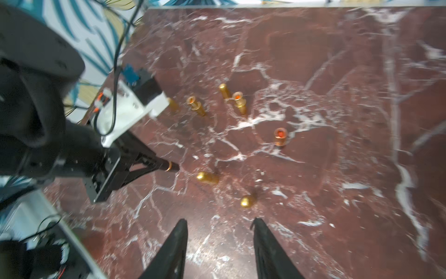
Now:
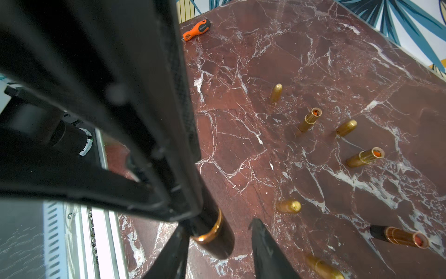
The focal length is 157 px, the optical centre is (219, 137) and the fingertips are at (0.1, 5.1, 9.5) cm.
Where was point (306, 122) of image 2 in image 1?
[194, 109]
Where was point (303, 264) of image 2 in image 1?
[247, 208]
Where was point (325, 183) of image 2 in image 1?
[234, 139]
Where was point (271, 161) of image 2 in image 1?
[193, 153]
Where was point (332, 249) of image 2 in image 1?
[259, 180]
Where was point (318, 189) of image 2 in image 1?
[231, 147]
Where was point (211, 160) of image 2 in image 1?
[155, 187]
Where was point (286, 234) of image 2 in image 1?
[227, 196]
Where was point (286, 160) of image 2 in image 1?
[203, 145]
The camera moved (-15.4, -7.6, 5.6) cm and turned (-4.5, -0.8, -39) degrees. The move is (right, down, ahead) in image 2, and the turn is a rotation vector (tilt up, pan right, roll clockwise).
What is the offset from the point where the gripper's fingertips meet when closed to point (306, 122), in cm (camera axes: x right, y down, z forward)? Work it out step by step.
In image 1: (194, 109)
Lens distortion: small
With the camera's turn undone = (194, 109) rotated by (4.5, 0.8, 39) degrees = (223, 88)
Parallax in x = 223 - 306 = -83 px
Pixels from centre = 223 - 219 = 4 px
Depth = (focal length · move right - pixels from centre · move ahead) / parallax = (157 · (-15.4) - 4 · 5.6) / (-83) = (-2417.8 - 22.4) / (-83) = -2440.2 / (-83) = 29.4 cm
Right of the camera ≈ 16.4 cm
Down from the camera ≈ -2.7 cm
From the fingertips = (right, down, depth) - fingertips = (16.4, -2.7, 29.4) - (0.1, 5.1, 9.5) = (16.3, -7.8, 19.9) cm
Would the fingertips close on that exact spot? no
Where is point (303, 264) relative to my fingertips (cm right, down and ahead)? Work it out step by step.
In image 1: (247, 208)
Lens distortion: small
With the camera's turn undone = (247, 208) rotated by (4.5, 0.8, 39) degrees = (203, 197)
Parallax in x = 203 - 303 = -100 px
Pixels from centre = 203 - 219 = -16 px
Depth = (focal length · move right - pixels from centre · move ahead) / parallax = (157 · (-15.4) - (-16) · 5.6) / (-100) = (-2417.8 - (-89.6)) / (-100) = -2328.2 / (-100) = 23.3 cm
Right of the camera ≈ 12.6 cm
Down from the camera ≈ 17.6 cm
From the fingertips = (right, down, depth) - fingertips = (12.6, 17.6, 23.3) - (0.1, 5.1, 9.5) = (12.5, 12.5, 13.8) cm
Would the fingertips close on that exact spot? no
